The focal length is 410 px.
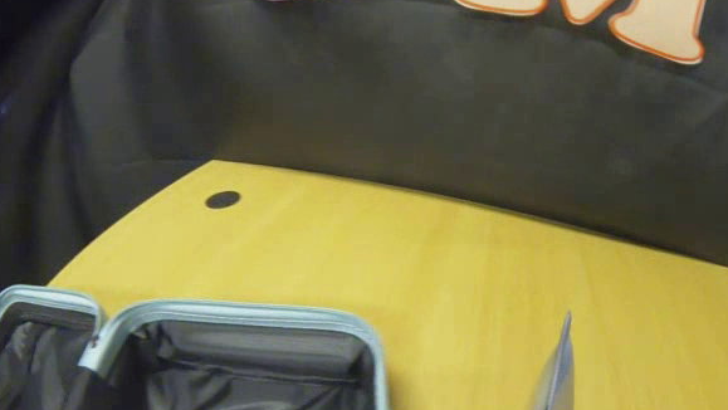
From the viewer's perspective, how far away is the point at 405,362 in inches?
13.09

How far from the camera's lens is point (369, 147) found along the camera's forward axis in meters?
0.63

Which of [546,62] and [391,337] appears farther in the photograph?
[546,62]

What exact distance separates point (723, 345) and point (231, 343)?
549 millimetres

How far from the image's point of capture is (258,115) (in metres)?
0.67

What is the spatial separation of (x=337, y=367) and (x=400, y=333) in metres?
0.10

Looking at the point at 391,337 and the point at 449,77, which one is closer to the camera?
the point at 391,337

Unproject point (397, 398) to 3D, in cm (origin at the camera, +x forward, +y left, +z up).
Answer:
(29.7, -1.8, -17.7)

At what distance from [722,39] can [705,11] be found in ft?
0.18

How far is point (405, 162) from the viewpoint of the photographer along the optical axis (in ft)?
2.03

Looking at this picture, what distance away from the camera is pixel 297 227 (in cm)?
54.7

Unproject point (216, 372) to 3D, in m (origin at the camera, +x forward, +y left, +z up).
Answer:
(0.296, 0.135, -0.139)

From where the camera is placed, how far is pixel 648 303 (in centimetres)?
39.6

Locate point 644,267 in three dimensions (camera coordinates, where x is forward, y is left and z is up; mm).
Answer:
(474, -403, -90)

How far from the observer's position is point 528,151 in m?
0.54

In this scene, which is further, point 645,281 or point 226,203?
point 226,203

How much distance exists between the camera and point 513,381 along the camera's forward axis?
304 millimetres

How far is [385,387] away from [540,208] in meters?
0.45

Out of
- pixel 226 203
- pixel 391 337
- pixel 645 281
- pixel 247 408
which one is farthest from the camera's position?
pixel 226 203

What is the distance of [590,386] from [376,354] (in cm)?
21.4

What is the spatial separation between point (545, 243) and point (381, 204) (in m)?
0.25

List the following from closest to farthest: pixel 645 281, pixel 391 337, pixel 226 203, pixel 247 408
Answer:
pixel 247 408 < pixel 391 337 < pixel 645 281 < pixel 226 203

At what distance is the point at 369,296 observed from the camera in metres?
0.42
